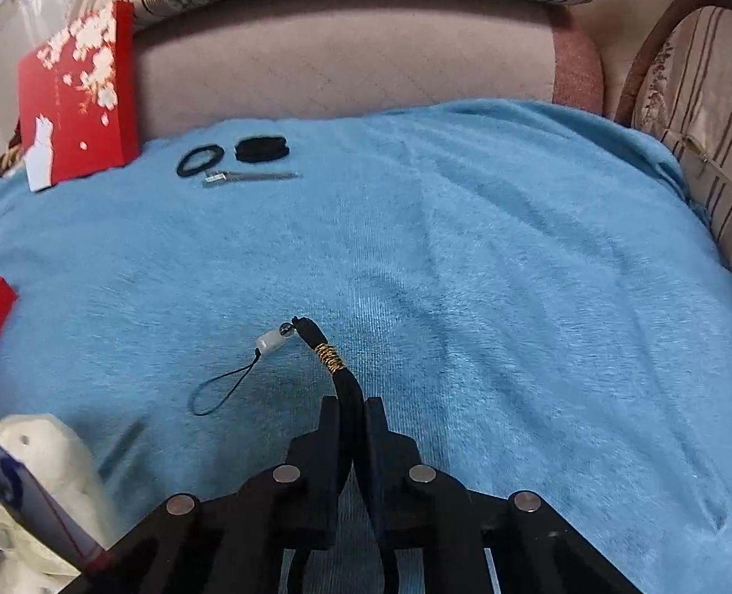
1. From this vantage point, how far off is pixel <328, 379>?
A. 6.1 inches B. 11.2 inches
A
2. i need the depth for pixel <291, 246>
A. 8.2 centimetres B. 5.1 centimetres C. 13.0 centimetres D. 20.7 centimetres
D
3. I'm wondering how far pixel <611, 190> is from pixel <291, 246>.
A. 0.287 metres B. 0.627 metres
A
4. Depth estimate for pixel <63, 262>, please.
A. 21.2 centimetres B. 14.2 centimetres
A
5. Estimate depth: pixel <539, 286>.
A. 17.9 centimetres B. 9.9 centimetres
A
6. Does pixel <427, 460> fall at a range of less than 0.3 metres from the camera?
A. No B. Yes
B
